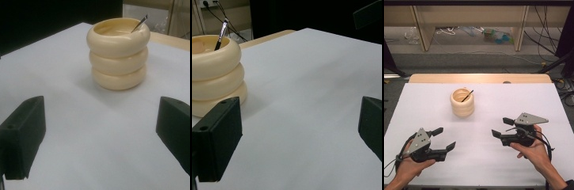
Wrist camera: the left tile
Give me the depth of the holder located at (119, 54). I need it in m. 0.260 meters
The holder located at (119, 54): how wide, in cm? 9.6 centimeters
